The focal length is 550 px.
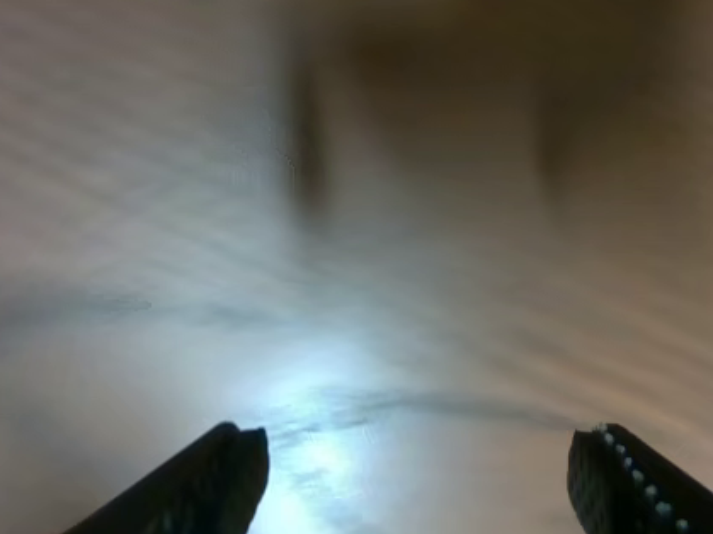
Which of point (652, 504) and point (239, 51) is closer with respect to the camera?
point (652, 504)

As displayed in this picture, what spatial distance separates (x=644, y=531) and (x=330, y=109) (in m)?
0.10

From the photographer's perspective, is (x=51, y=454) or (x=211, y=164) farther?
(x=51, y=454)

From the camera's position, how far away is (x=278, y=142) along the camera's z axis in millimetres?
133

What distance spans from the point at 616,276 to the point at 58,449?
15.8 centimetres

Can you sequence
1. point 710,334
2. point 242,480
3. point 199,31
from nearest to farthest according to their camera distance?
1. point 242,480
2. point 199,31
3. point 710,334

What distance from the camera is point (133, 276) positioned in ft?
0.47

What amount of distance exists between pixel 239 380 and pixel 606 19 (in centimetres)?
12.9

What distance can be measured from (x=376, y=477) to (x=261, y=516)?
3.6cm

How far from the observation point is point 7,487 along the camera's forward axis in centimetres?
16.3

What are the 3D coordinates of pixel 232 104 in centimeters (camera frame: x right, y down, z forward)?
(-2.8, -3.7, 13.0)

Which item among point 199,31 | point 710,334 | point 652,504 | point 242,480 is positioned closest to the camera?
point 652,504

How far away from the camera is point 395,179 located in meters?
0.14

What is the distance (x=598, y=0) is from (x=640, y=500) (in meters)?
0.11

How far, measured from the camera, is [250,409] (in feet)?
0.51

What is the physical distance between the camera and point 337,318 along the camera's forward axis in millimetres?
147

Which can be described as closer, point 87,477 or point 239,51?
point 239,51

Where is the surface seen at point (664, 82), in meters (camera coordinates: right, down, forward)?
(0.075, -0.045, 0.127)

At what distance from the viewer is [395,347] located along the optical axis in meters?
0.15

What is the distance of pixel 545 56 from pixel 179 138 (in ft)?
0.29

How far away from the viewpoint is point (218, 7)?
0.405 feet

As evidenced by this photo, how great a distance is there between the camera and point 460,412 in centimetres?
15.6

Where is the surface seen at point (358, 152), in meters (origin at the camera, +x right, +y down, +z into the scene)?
(0.001, -0.028, 0.133)
